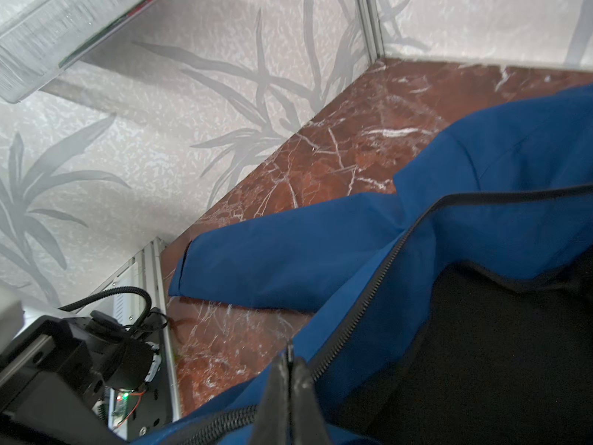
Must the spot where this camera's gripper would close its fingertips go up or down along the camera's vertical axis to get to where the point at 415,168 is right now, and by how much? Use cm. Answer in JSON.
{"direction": "up", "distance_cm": 10.8}

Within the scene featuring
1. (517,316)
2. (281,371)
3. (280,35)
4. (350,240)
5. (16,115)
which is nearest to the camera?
(281,371)

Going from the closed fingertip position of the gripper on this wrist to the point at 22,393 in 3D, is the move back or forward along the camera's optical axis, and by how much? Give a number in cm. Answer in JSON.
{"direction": "forward", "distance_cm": 1.7}

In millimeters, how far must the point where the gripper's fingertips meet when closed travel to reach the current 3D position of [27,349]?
146

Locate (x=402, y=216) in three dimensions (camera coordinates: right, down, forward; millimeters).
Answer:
(126, -6, 306)

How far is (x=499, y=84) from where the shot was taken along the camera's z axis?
415mm

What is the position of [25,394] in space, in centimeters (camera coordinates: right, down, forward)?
(-12.8, 7.6, 11.1)

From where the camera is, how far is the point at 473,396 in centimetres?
20.2

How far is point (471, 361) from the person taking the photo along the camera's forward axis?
21.4cm

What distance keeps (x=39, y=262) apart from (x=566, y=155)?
0.877 meters

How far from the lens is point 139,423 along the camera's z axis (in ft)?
1.122

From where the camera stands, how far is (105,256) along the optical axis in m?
0.593

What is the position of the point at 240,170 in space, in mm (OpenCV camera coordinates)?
(-150, -129, 658)

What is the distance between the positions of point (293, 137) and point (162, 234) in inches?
15.95

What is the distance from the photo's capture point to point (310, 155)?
0.533 m

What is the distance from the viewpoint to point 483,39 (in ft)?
1.541

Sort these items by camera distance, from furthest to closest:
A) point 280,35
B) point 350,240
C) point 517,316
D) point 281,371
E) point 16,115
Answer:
point 280,35 > point 16,115 > point 350,240 > point 517,316 > point 281,371

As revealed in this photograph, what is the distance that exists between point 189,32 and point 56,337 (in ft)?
1.745

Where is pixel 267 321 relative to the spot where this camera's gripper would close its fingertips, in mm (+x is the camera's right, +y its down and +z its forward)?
(-38, 81, 260)

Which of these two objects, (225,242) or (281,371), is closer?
(281,371)

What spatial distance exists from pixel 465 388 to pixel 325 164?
0.378m

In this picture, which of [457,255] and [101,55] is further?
[101,55]

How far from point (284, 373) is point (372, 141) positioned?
1.494 ft

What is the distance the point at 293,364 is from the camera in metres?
0.086

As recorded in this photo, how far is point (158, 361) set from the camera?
382 mm

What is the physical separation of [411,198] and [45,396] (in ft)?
1.052

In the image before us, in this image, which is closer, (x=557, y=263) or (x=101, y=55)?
(x=557, y=263)
